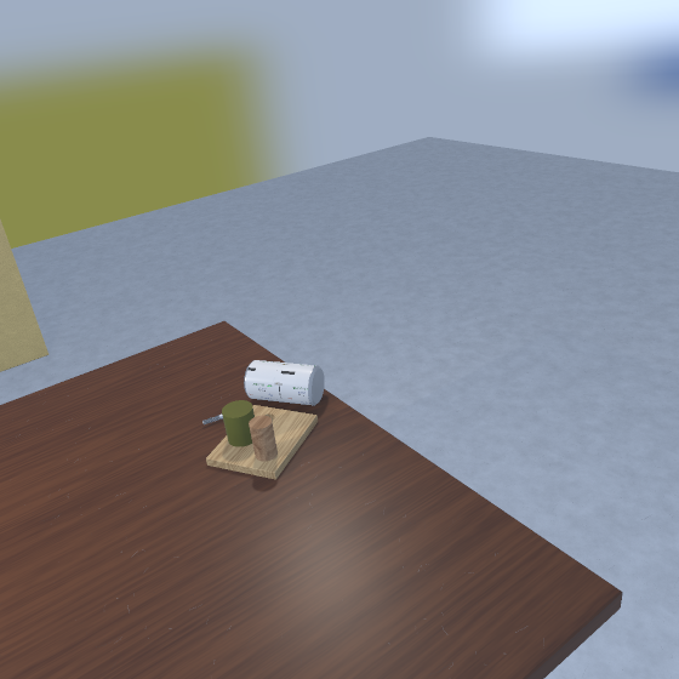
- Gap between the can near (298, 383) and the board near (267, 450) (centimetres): 1.6
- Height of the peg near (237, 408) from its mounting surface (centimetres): 5.3
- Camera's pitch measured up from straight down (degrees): 62
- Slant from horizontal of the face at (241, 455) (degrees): 0
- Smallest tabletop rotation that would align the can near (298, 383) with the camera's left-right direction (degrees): 19
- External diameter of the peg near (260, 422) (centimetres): 3.3
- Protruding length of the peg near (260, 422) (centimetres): 5.8
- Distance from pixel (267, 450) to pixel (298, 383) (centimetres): 14.8
